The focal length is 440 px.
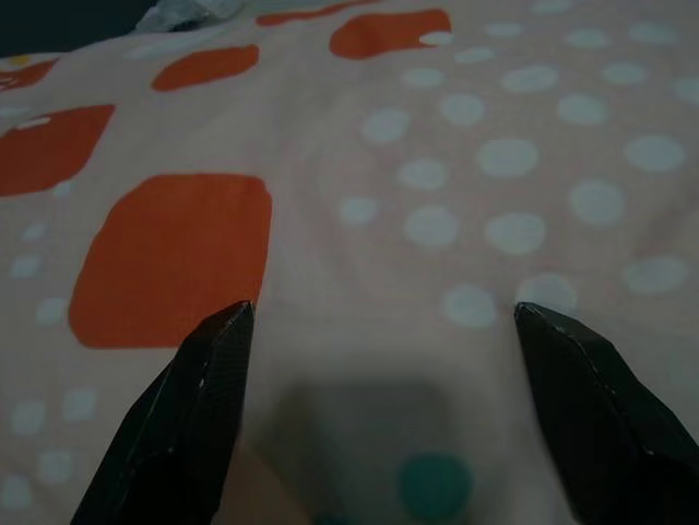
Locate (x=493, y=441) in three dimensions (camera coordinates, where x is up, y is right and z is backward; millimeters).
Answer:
(-40, 31, -94)

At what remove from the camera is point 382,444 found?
0.321 ft

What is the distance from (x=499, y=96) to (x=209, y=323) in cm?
10.5

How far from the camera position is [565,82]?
0.131 meters

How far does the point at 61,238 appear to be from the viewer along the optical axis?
0.442ft

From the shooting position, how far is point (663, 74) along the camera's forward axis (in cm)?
12.7

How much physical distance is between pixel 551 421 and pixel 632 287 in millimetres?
41

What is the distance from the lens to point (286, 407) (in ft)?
0.327

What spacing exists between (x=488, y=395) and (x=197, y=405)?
0.196 ft

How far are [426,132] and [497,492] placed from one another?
0.312ft

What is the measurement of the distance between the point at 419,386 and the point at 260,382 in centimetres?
3.7

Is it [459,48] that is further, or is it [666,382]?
[459,48]

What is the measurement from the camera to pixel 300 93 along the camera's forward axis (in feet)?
0.495

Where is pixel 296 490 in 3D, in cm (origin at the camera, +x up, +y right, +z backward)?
(-4.9, -1.1, -9.3)

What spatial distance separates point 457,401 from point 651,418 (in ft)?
0.120

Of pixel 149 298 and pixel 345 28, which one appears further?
pixel 345 28

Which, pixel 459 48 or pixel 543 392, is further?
pixel 459 48

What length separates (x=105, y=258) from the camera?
0.421ft

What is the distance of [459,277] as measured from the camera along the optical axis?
0.367 feet

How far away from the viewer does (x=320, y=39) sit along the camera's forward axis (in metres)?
0.171

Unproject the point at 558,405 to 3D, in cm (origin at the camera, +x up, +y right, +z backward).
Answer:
(-2.9, 4.1, -8.6)
